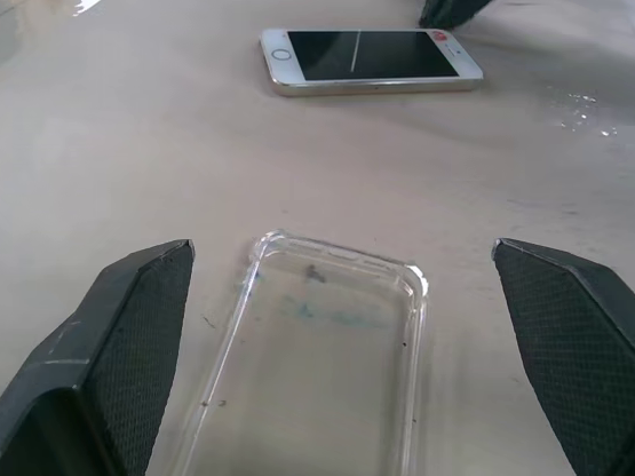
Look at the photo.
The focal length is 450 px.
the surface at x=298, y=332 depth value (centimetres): 13
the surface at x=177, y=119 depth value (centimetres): 19
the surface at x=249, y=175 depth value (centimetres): 17
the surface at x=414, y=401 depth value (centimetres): 13
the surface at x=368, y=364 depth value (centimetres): 13
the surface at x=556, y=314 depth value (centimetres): 8
